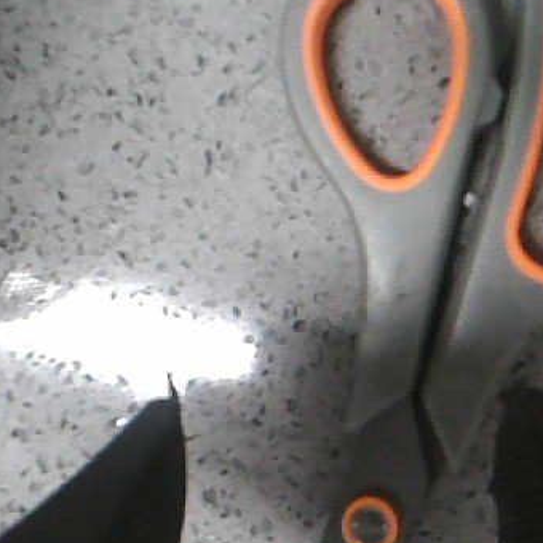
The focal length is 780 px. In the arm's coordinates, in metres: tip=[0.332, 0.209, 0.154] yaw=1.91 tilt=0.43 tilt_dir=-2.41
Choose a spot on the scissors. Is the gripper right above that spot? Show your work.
Scissors: pixel (446, 326)
Where the gripper would land: (378, 412)
Gap right in the picture ≈ 0.013 m
Gap up in the picture ≈ 0.016 m
Picture right, in the arm's axes = (cos(yaw), sin(yaw)) = (cos(1.91), sin(1.91)) = (-0.333, 0.943)
Picture up, in the arm's axes = (-sin(yaw), cos(yaw)) = (-0.943, -0.333)
Move = gap right * picture right + gap up * picture up = 0.013 * (-0.333, 0.943) + 0.016 * (-0.943, -0.333) = (-0.019, 0.007) m
Goal = tip + move = (0.332, 0.209) + (-0.019, 0.007) = (0.313, 0.216) m
Length of the move = sqrt((-0.019)^2 + 0.007^2) = 0.02025 m
Lined up (within 0.02 m)? 0.02025 >= 0.02, so no
